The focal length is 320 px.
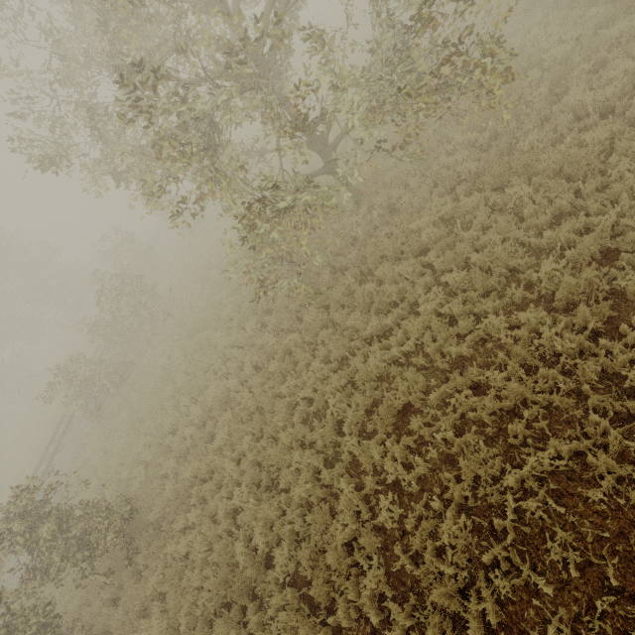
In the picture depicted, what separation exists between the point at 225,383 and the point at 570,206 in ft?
33.6

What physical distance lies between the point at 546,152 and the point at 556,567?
322 inches

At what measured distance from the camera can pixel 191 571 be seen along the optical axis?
7820 millimetres

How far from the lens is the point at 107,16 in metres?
7.40

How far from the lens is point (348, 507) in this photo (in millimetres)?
5941

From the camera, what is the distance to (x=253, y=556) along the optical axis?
7.01 metres

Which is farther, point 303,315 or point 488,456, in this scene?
point 303,315

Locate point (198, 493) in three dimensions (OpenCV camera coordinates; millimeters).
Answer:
(-3376, 5014, 9039)

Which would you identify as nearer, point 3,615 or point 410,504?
point 410,504

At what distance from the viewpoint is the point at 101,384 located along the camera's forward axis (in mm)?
15492

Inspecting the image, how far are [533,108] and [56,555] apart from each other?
54.0ft

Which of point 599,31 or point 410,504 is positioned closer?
point 410,504

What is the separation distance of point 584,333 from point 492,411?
6.26 ft

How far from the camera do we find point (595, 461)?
170 inches

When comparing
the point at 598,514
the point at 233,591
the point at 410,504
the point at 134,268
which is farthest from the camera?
the point at 134,268

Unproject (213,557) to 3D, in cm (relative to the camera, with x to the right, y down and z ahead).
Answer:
(-238, 551, 730)

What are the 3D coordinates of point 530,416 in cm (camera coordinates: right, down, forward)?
(348, 161, 519)

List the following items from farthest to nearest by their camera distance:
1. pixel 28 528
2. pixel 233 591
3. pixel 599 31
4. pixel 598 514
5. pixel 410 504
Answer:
pixel 599 31 > pixel 28 528 > pixel 233 591 > pixel 410 504 > pixel 598 514

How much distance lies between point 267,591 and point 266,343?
20.6ft

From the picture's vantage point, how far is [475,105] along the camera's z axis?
6578 mm

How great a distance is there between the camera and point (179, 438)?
11062 millimetres

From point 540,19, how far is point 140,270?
82.7ft

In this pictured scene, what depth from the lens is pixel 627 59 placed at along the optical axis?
740 cm
